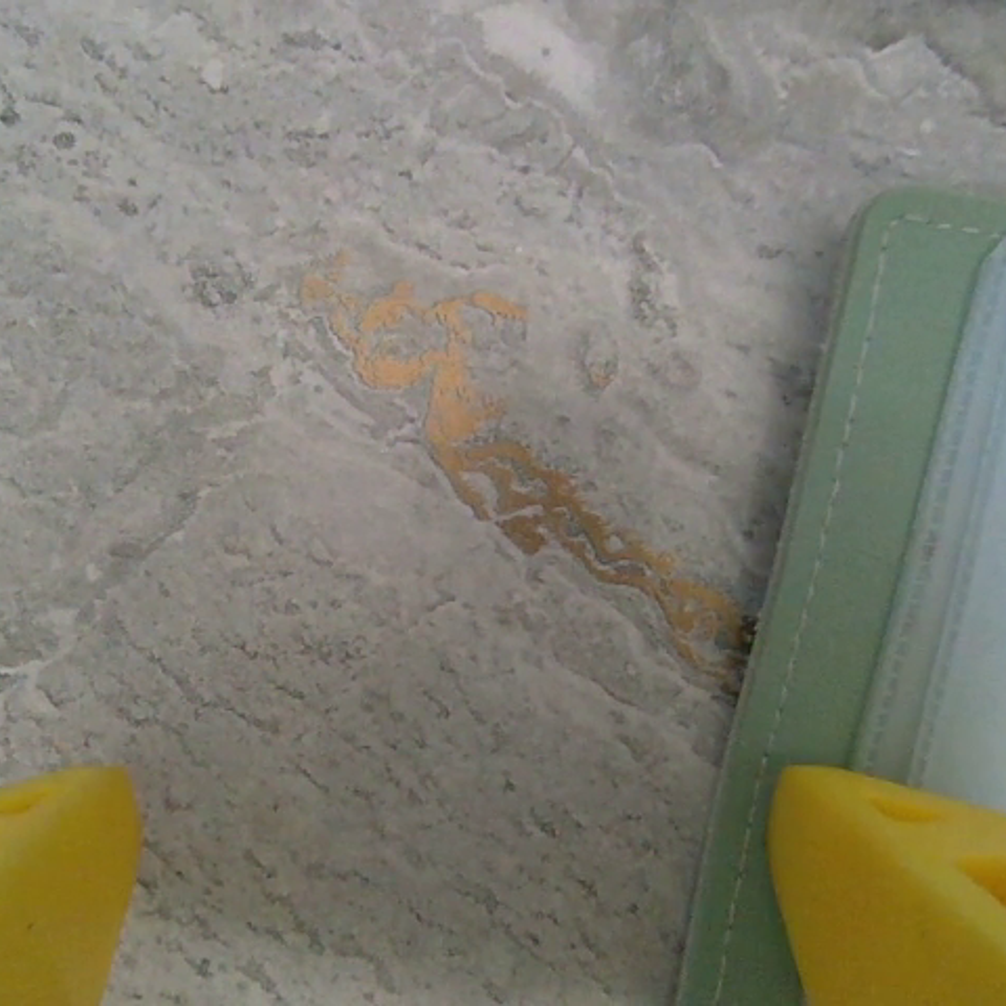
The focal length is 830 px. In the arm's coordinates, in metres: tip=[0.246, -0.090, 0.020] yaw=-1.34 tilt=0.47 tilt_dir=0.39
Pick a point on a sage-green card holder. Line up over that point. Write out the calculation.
Sage-green card holder: pixel (925, 640)
Spot straight below the gripper: (456, 791)
Offset right in the picture ~ 0.052 m
Offset up in the picture ~ 0.020 m
Picture right, in the arm's axes = (cos(yaw), sin(yaw)) = (cos(-1.34), sin(-1.34)) = (0.229, -0.973)
Picture up, in the arm's axes = (-sin(yaw), cos(yaw)) = (0.973, 0.229)
Move = offset right * picture right + offset up * picture up = 0.052 * (0.229, -0.973) + 0.020 * (0.973, 0.229) = (0.031, -0.046) m
Goal = tip + move = (0.246, -0.090) + (0.031, -0.046) = (0.277, -0.136) m
Length of the move = sqrt(0.031**2 + (-0.046)**2) = 0.055 m
Lined up already (within 0.02 m)? 0.055 >= 0.02, so no
